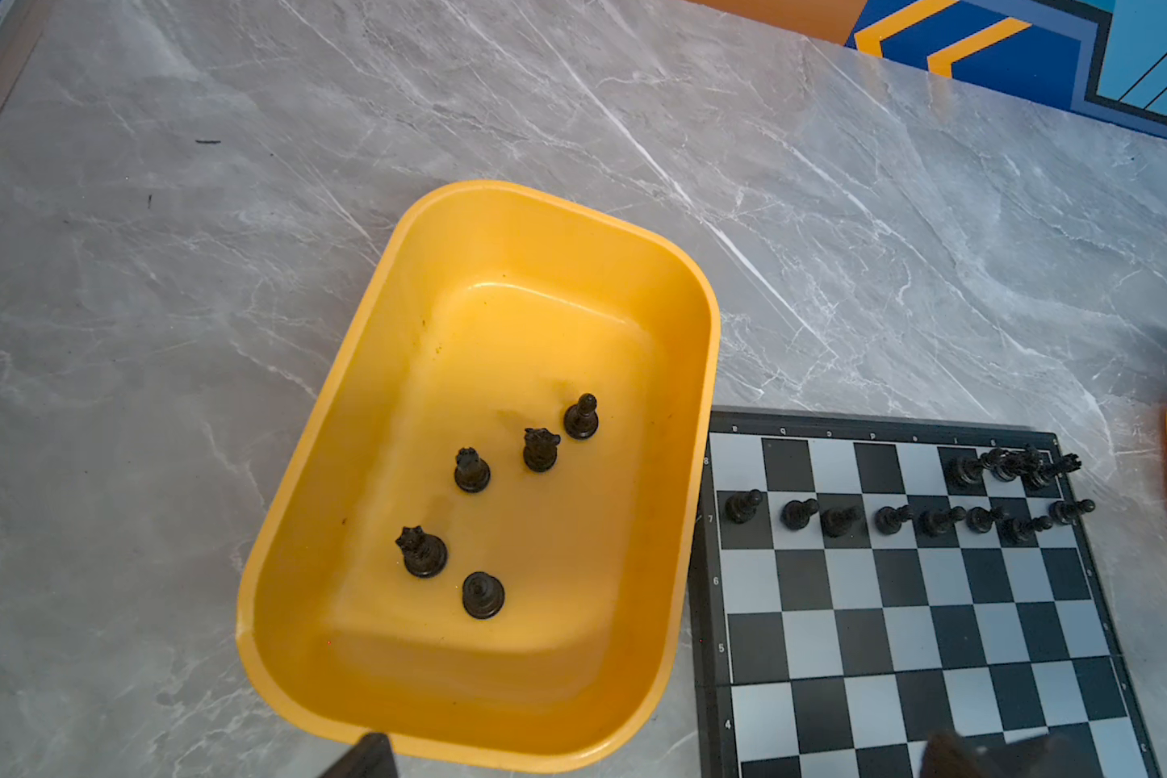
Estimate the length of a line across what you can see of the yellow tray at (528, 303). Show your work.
Real size ≈ 24.6 cm
Edges: (429, 757), (545, 195)
Apparent size = √((545 − 429)² + (757 − 195)²) = 574 px
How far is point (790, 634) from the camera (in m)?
0.291
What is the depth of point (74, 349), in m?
0.264
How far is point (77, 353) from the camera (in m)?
0.264
